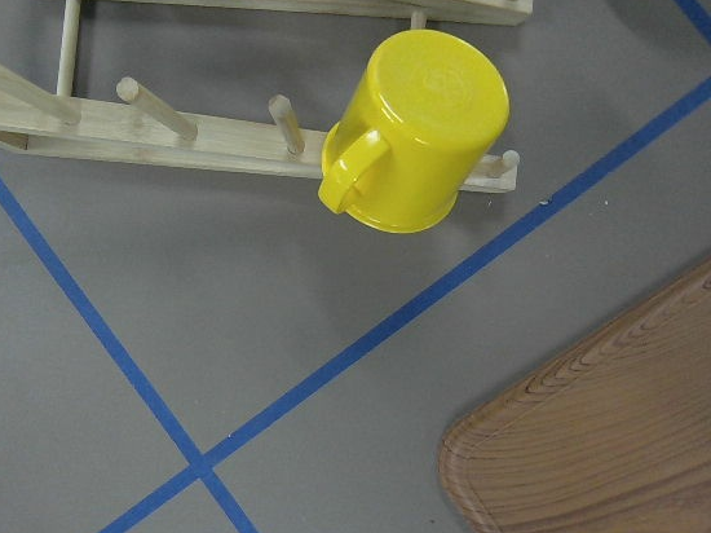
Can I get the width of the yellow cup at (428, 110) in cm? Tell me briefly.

The true width of the yellow cup at (428, 110) is 6.2 cm.

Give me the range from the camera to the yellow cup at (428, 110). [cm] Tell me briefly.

Relative to the camera, the yellow cup at (428, 110) sits at a depth of 25.3 cm.

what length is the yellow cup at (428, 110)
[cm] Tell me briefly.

Tip to tip, the yellow cup at (428, 110) measures about 9.3 cm.

